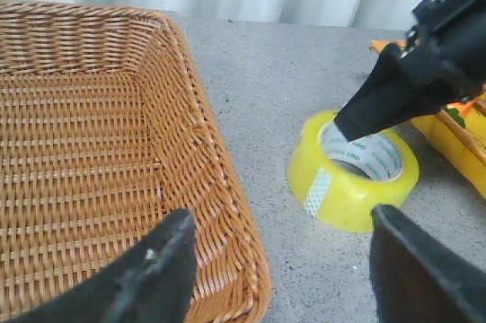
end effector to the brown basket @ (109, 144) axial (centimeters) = 24.5
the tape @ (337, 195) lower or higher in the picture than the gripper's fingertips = higher
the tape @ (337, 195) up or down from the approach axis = down
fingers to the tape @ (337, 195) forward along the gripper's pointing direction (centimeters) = 22.0
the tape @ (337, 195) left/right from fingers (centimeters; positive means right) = +4.8
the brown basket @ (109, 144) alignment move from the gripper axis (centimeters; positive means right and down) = -13.9, +6.5
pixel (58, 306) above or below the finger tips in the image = below
